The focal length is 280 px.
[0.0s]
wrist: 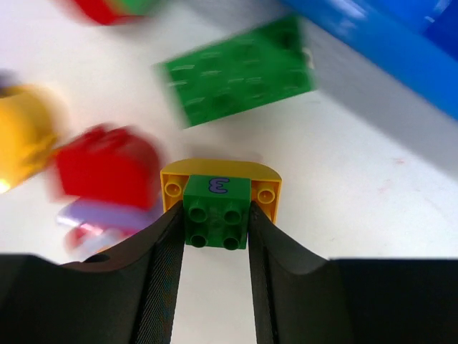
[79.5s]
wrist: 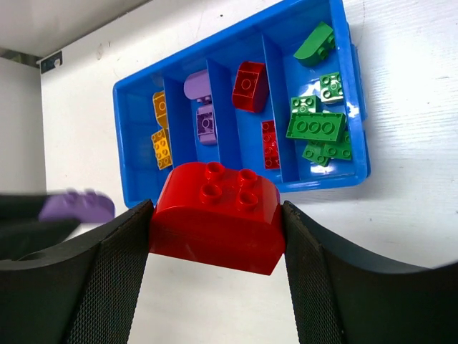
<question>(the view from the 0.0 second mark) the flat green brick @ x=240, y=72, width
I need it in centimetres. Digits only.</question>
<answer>3.0</answer>
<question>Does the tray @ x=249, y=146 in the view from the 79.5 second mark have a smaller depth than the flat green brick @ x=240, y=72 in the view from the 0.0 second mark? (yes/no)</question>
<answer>no</answer>
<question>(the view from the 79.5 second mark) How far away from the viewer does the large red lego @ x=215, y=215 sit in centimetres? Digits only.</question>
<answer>11.9</answer>
